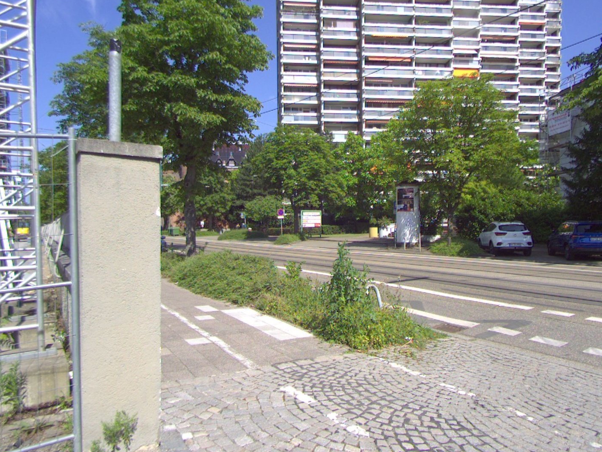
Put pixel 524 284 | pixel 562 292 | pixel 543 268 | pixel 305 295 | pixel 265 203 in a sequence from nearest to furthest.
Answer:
pixel 305 295
pixel 562 292
pixel 524 284
pixel 543 268
pixel 265 203

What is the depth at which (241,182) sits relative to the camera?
72.3 metres

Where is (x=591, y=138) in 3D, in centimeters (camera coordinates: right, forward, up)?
(1474, 2121, 425)

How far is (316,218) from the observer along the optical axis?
5157cm

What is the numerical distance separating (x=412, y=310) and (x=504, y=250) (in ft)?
51.5

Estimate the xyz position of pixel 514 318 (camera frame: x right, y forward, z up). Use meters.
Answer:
(3.60, 7.03, -1.50)

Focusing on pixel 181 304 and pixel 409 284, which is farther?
pixel 409 284

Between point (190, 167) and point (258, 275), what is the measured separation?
6.42m

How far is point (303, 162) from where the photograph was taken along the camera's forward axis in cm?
3818

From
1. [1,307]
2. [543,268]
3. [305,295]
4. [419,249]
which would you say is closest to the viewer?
[1,307]

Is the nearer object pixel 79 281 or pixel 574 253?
pixel 79 281

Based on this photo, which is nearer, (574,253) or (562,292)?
(562,292)

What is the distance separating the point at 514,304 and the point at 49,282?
796 centimetres

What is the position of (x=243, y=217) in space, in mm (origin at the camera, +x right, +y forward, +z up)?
(-8939, 65261, 1197)

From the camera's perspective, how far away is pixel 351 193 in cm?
4930

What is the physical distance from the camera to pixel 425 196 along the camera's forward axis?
1238 inches

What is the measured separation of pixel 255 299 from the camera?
822 cm

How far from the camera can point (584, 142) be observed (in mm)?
21952

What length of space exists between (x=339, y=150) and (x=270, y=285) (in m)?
42.6

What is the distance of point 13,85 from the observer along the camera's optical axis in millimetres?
3636

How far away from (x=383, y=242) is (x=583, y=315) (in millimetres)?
23332

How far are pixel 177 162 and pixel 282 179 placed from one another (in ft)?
76.1

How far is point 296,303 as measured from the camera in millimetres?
7472
